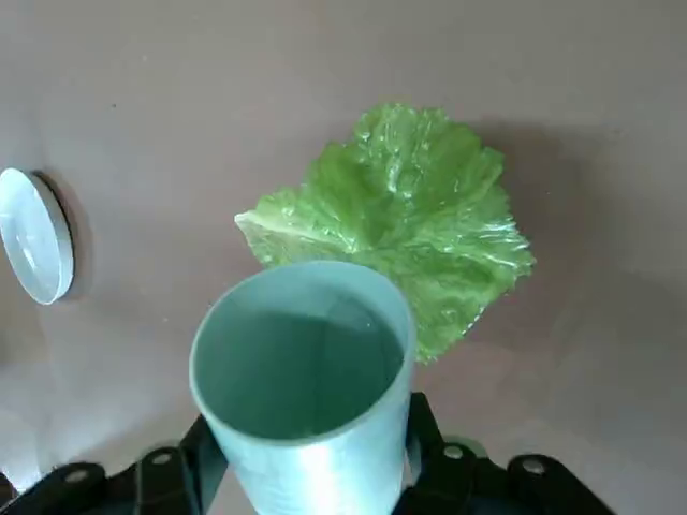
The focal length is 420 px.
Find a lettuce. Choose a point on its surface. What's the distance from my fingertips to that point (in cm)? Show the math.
Where the fingertips would meet: pixel (322, 404), depth ≈ 15.6 cm
Lettuce: pixel (419, 203), depth ≈ 19.7 cm
Ahead = object depth - fingertip depth = 19.7 - 15.6 = 4.1 cm
Right of the fingertips ≈ 4.4 cm
Down from the fingertips ≈ -8.1 cm
Distance = √(ahead² + right² + down²) = √(4.1² + 4.4² + (-8.1)²) = 10.1 cm
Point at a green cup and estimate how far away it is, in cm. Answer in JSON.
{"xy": [312, 473], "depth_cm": 10.5}
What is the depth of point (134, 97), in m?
0.387
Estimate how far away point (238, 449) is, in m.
0.105
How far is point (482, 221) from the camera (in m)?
0.170
